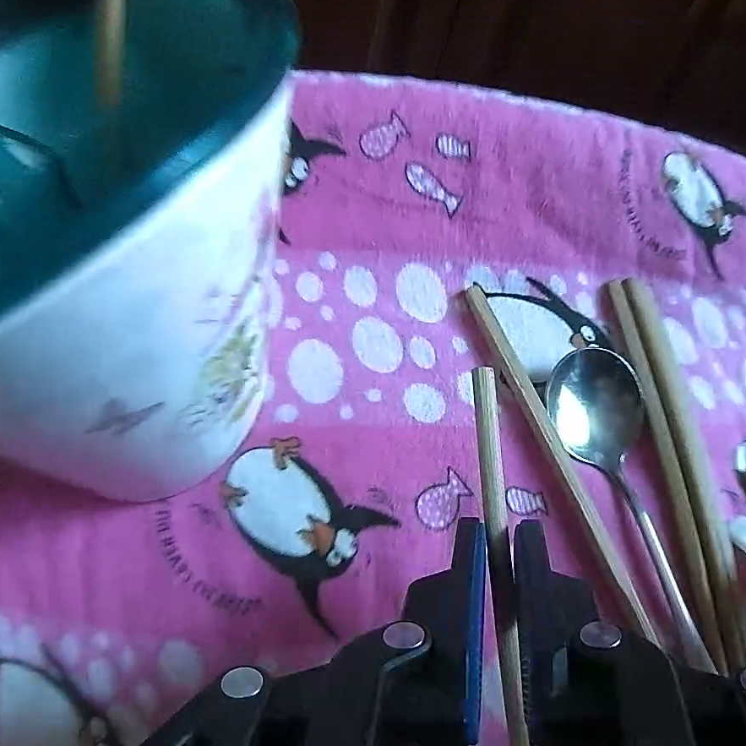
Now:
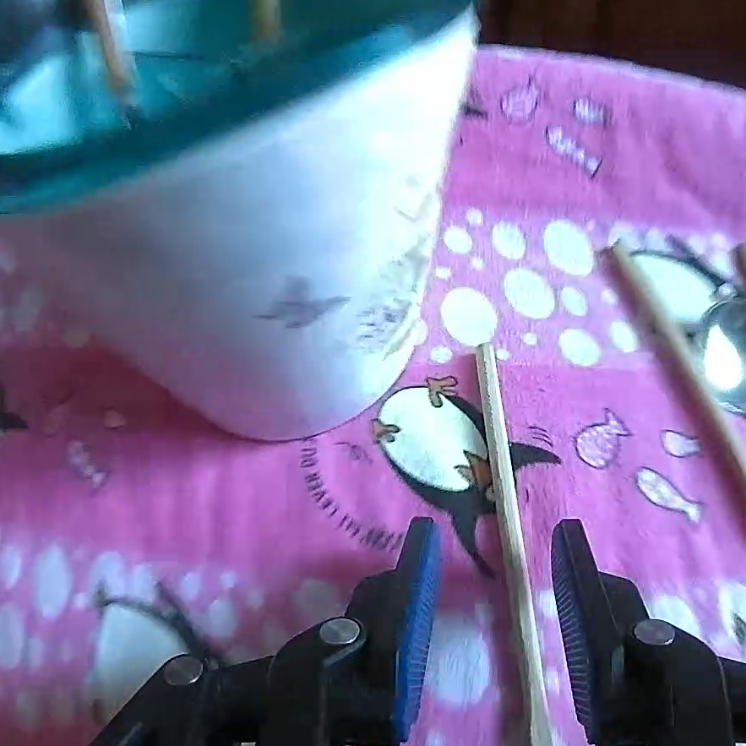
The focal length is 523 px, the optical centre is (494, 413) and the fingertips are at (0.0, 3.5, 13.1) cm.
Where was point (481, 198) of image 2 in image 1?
[334, 242]
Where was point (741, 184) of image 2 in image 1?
[612, 219]
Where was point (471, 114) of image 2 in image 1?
[329, 152]
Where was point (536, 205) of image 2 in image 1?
[390, 248]
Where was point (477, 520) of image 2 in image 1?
[320, 585]
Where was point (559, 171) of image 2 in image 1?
[416, 211]
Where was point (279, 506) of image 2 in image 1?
[139, 570]
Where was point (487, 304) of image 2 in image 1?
[334, 357]
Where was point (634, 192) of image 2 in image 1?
[495, 231]
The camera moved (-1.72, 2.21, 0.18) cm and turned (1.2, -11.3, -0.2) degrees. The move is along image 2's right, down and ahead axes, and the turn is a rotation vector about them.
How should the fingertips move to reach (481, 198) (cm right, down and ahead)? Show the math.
Same point in image 1: (334, 242)
Lens distortion: noticeable, but triangulation still works here
Corrected for the turn = (334, 242) rotated by (-1.2, 11.3, 0.2) degrees = (443, 260)
Disparity in y = 260 - 198 = 62 px
Pixels from centre = 260 - 413 = -153 px
Depth = (focal length * move down - pixels from centre * move ahead) / disparity = (523 * 2.21 - (-153) * 0.18) / 62 = (1155.83 - (-27.54)) / 62 = 1183.37 / 62 = 19.1 cm
Right of the camera ~ -0.5 cm
Down from the camera ~ -8.4 cm
Offset = (right, down, depth) - fingertips = (-0.5, -8.4, 19.1) - (0.0, 3.5, 13.1) = (-0.5, -11.9, 6.0) cm
Between the fingers? no
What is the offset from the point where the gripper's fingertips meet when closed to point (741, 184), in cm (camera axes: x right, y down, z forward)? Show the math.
Same point in image 1: (612, 219)
Lens distortion: too large to triangulate
Depth ~ 19.2 cm
Right of the camera ~ 10.6 cm
Down from the camera ~ -9.9 cm
Offset = (right, down, depth) - fingertips = (10.6, -9.9, 19.2) - (0.0, 3.5, 13.1) = (10.6, -13.4, 6.1) cm
Between the fingers? no
